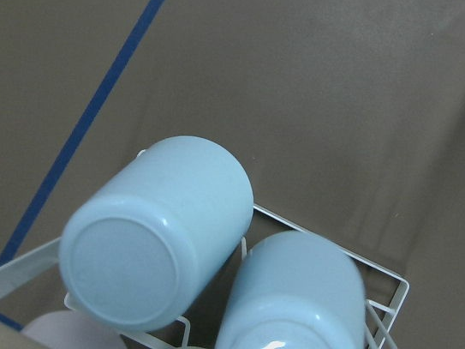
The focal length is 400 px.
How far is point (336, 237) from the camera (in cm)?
31.2
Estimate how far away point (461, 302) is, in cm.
31.3
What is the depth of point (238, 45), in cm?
31.4
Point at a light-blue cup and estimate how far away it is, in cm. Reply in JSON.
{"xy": [146, 242], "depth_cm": 14.9}
